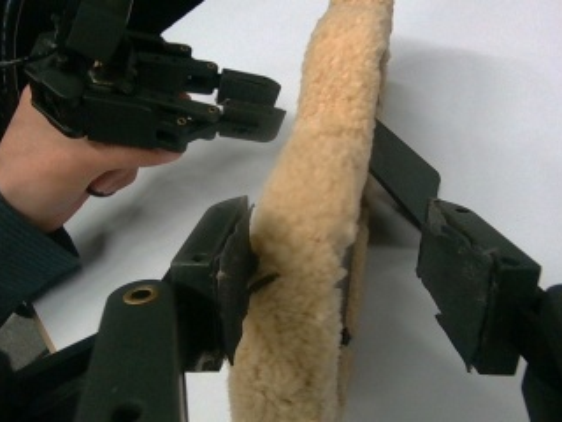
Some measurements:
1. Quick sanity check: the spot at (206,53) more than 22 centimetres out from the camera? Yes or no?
Yes.
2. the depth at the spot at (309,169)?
About 13.0 centimetres.
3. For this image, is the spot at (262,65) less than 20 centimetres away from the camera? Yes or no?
No.
